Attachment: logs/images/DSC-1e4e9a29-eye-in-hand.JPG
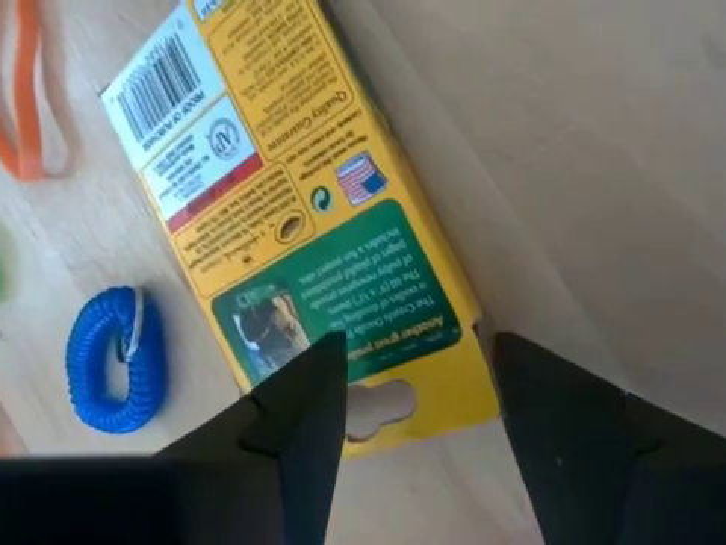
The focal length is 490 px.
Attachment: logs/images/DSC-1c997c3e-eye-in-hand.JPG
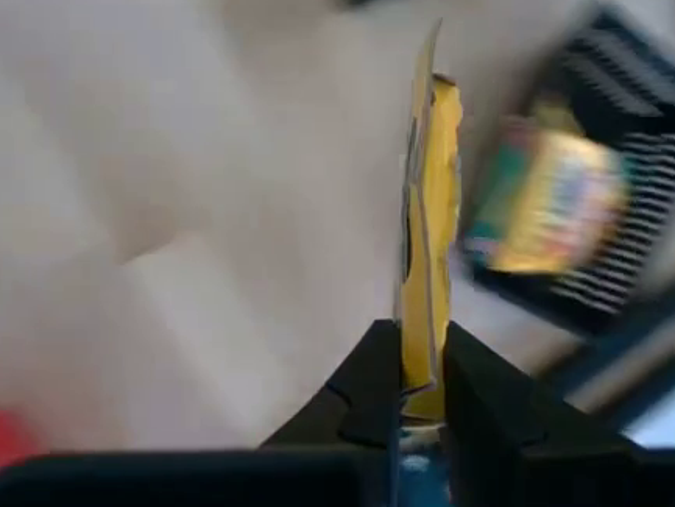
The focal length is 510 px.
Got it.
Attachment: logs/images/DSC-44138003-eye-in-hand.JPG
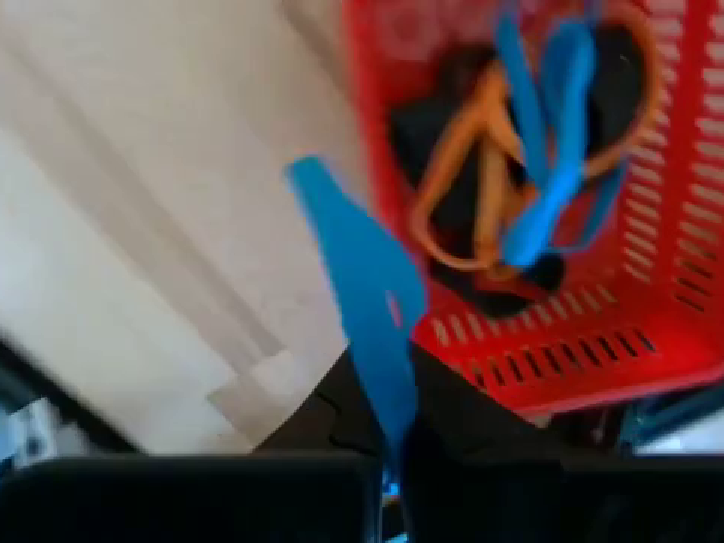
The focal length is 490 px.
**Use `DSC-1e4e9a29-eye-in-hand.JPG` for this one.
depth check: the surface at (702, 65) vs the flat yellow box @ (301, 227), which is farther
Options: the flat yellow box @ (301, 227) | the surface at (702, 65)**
the flat yellow box @ (301, 227)

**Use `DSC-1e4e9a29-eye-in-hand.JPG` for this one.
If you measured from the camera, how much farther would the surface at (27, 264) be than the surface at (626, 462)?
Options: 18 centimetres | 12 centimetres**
12 centimetres

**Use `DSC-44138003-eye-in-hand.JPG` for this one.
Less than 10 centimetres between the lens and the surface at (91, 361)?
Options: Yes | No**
No

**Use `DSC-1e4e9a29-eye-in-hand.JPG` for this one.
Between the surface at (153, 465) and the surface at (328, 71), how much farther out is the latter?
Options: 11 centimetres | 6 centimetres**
6 centimetres

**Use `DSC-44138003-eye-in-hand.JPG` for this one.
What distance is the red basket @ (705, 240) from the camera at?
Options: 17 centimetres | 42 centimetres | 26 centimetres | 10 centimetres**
17 centimetres

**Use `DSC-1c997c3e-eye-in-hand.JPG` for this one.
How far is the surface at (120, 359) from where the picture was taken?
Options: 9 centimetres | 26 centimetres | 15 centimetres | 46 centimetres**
26 centimetres

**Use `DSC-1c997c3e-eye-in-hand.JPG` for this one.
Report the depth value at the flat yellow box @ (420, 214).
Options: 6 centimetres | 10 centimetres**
10 centimetres

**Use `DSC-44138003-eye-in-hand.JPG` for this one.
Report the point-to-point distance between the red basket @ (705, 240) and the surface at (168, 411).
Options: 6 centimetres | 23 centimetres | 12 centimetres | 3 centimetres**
23 centimetres

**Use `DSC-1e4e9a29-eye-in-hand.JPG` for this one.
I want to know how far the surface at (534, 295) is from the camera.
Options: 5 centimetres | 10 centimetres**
10 centimetres

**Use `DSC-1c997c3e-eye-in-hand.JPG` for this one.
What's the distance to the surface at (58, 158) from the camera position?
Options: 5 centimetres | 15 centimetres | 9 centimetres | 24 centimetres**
24 centimetres

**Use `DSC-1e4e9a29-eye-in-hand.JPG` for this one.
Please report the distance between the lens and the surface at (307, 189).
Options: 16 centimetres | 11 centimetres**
11 centimetres

